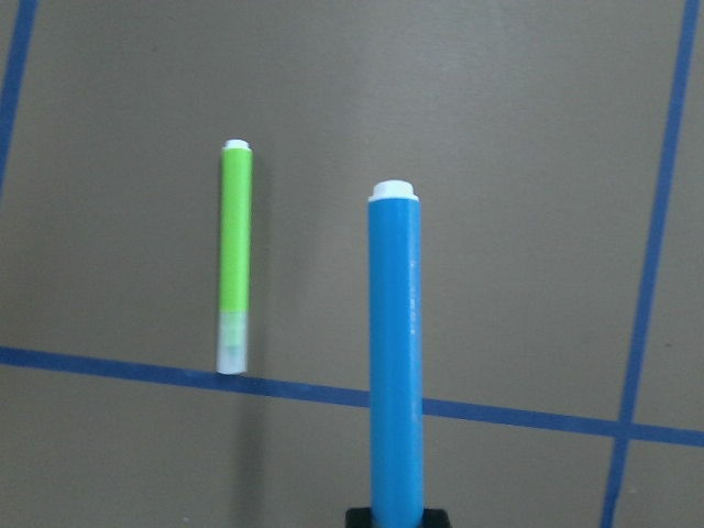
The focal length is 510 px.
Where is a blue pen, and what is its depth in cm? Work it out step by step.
Pixel: (394, 206)
Opposite edges: (370, 354), (420, 353)
Apparent size = sqrt((420 - 370)^2 + (354 - 353)^2) = 50 px
Real size: about 1.4 cm
Distance = focal length * real size / apparent size = 510 * 1.4 / 50 = 14.3 cm
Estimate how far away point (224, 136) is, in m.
0.298
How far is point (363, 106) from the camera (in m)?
0.306
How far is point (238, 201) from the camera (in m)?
0.286
